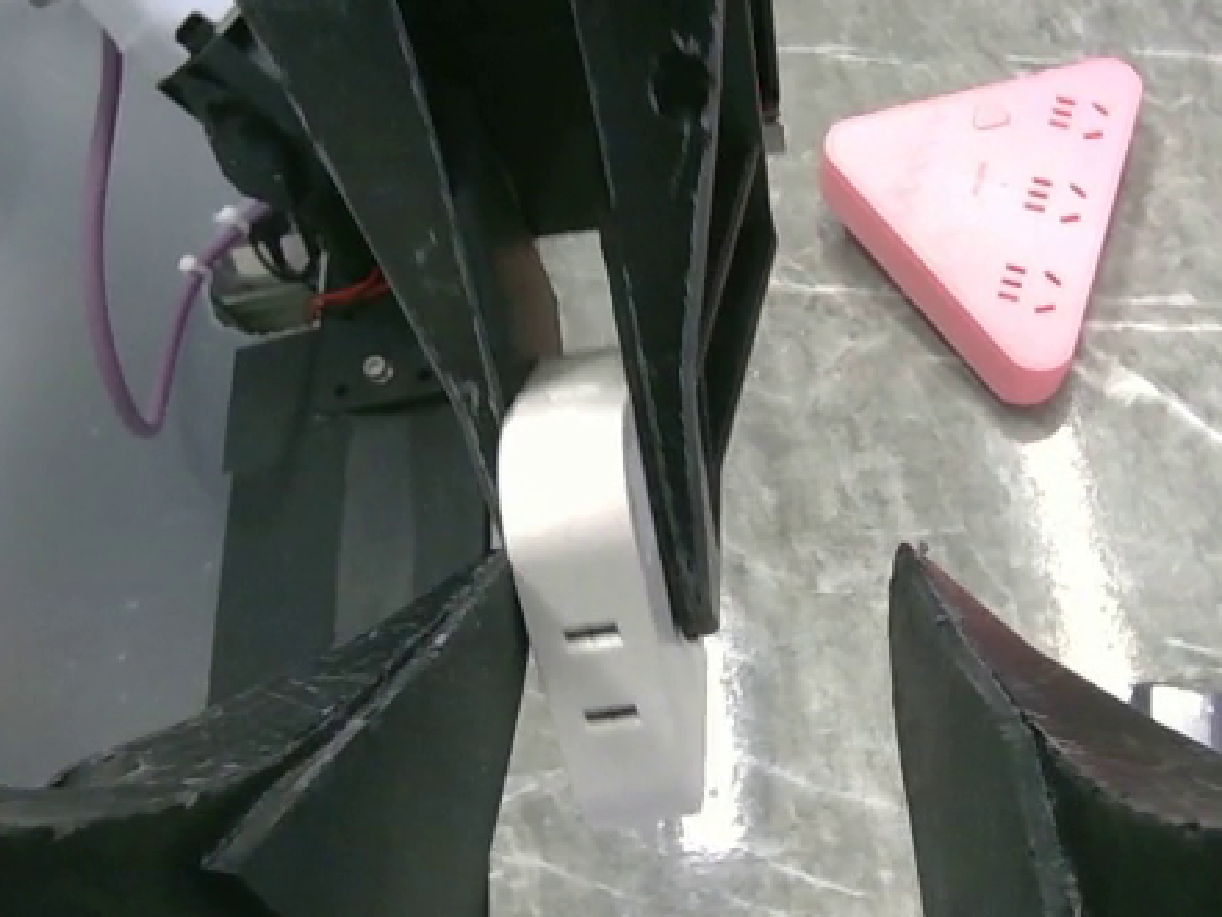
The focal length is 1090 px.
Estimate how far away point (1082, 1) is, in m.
0.51
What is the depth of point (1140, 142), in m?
0.47
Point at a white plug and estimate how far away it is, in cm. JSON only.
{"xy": [622, 677], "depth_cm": 15.7}
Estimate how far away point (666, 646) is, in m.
0.16
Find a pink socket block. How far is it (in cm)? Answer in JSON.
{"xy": [979, 192], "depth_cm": 42.5}
